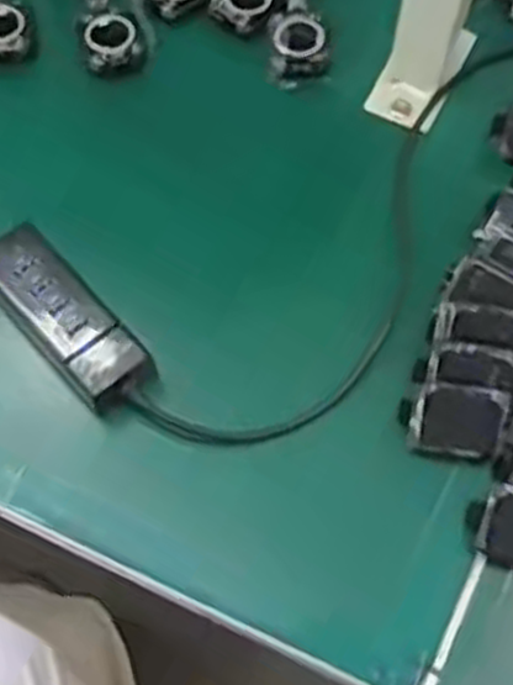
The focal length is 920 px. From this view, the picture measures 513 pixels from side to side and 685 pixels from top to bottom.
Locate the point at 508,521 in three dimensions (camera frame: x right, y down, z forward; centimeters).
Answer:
(11.9, 8.5, 42.9)

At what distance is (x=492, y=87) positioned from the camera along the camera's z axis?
55.8 centimetres

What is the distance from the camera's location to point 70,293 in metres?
0.47

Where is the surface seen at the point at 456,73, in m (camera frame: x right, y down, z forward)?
(0.119, -0.159, 0.565)

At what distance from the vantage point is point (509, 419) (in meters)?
0.45

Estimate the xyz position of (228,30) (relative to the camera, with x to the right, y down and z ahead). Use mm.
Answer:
(-16, -186, 573)

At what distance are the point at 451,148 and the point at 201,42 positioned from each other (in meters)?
0.16

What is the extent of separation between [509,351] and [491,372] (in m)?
0.02

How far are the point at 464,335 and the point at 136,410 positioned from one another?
6.75 inches

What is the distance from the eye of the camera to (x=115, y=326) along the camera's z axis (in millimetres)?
462

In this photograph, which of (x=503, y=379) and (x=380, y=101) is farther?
(x=380, y=101)

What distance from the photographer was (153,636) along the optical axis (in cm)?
111.9

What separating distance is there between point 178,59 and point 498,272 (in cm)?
23.5

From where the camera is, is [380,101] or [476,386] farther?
[380,101]

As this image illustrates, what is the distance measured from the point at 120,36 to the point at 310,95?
0.387ft

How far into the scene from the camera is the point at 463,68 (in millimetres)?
565

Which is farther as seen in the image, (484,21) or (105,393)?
(484,21)

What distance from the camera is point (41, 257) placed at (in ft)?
1.58

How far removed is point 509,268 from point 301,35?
195 mm

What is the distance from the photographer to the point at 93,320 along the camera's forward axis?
1.521ft

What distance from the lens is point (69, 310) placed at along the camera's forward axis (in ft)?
1.53
